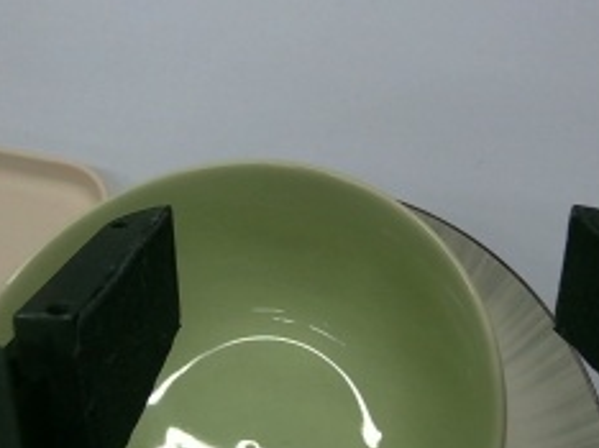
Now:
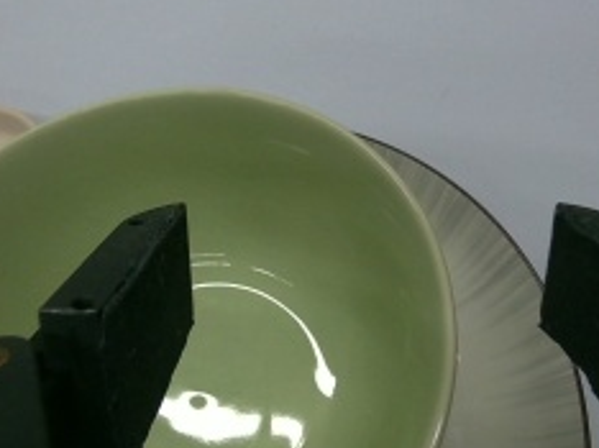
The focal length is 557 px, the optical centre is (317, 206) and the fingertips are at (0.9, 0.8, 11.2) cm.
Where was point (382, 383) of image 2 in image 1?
[427, 440]
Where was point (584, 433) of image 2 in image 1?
out of view
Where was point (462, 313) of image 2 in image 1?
[507, 368]
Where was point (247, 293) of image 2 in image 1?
[294, 346]
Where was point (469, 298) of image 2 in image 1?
[507, 360]
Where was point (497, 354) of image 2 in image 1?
[537, 414]
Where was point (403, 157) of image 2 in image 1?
[444, 226]
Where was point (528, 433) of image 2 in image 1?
out of view
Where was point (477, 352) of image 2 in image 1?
[518, 411]
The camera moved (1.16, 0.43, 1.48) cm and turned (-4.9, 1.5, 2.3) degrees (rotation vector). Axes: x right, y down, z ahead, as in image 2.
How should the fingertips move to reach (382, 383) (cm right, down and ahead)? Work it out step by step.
In image 1: (427, 440)
Lens distortion: small
Without the rotation = (427, 440) rotated by (4.9, -1.5, -2.3) degrees = (417, 381)
Shift in x = 417 - 382 = 35 px
Pixels from centre = 417 - 317 = 100 px
Depth = (focal length × move right - pixels from centre × move ahead) / shift = (557 × 1.16 - 100 × 1.48) / 35 = (646.12 - 148) / 35 = 498.12 / 35 = 14.2 cm
Right of the camera = (x - centre x) × depth / focal length = (382 - 317) × 14.2 / 557 = 1.7 cm
Down from the camera = (y - centre y) × depth / focal length = (383 - 206) × 14.2 / 557 = 4.5 cm
From the fingertips = (right, down, depth) - fingertips = (1.7, 4.5, 14.2) - (0.9, 0.8, 11.2) = (0.8, 3.7, 3.0) cm
Between the fingers? no
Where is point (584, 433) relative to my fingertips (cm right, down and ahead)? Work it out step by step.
In image 1: out of view, so can't triangulate
Estimated depth ≈ 13.0 cm
Right of the camera = (x - centre x) × depth / focal length = (584 - 317) × 13.0 / 557 = 6.2 cm
Down from the camera = (y - centre y) × depth / focal length = (433 - 206) × 13.0 / 557 = 5.3 cm
From the fingertips = (right, down, depth) - fingertips = (6.2, 5.3, 13.0) - (0.9, 0.8, 11.2) = (5.3, 4.5, 1.8) cm
Between the fingers? no
